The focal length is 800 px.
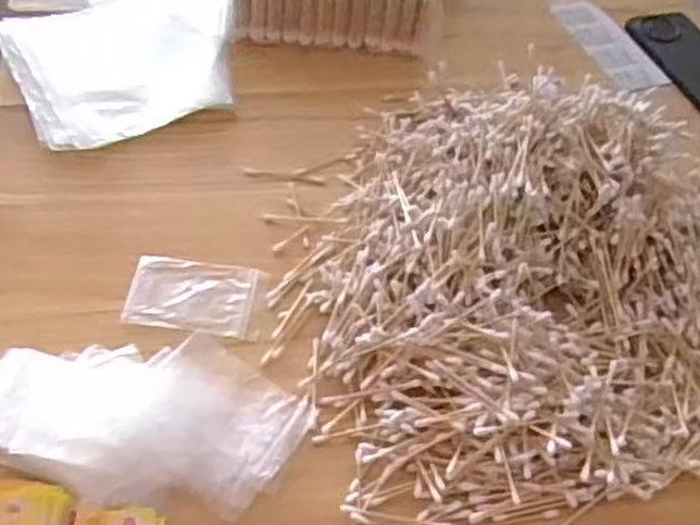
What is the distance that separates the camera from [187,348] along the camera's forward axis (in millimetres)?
534

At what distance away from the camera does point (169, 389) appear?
0.506 metres

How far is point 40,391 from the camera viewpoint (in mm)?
495

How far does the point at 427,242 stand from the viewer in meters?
0.567

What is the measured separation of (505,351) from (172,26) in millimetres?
459

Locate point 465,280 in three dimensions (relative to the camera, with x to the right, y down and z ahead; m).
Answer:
(0.081, 0.013, 0.565)

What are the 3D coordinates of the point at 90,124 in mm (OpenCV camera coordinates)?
(-215, -114, 667)

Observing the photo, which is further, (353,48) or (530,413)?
(353,48)

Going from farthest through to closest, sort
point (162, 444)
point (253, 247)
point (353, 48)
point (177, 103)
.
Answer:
point (353, 48) → point (177, 103) → point (253, 247) → point (162, 444)

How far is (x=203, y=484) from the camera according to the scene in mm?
475

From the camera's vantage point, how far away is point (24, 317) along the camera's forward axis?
1.797 feet

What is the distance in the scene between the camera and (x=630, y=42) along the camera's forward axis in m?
0.815

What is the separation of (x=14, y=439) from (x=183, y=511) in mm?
109

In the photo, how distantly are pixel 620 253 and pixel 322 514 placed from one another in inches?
11.16

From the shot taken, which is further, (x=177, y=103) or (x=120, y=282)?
(x=177, y=103)

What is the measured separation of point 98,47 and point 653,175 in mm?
494

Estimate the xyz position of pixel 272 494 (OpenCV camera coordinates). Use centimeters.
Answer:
(-4.7, 14.1, 48.2)

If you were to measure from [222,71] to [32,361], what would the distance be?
1.053 ft

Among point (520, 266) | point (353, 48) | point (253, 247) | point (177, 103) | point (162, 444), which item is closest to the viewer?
point (162, 444)

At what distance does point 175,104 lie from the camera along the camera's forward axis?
27.25 inches

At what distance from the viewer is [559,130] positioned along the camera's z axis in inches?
23.99

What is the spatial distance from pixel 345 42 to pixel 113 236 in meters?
0.314

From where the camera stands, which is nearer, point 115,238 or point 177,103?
point 115,238
